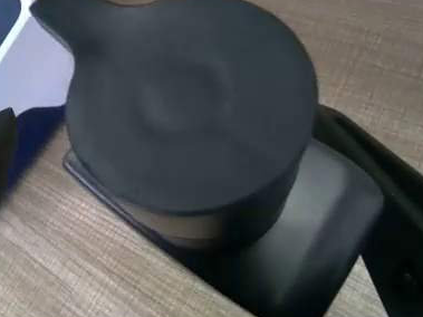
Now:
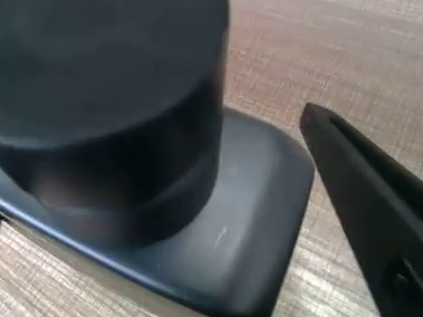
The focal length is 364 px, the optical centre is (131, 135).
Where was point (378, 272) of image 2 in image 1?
on the gripper
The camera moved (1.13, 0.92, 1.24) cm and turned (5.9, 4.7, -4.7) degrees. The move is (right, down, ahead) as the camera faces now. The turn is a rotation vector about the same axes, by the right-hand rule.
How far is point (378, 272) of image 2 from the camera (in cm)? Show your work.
Same point in image 1: it moves with the camera, so can't triangulate
Estimated depth ≈ 8.2 cm
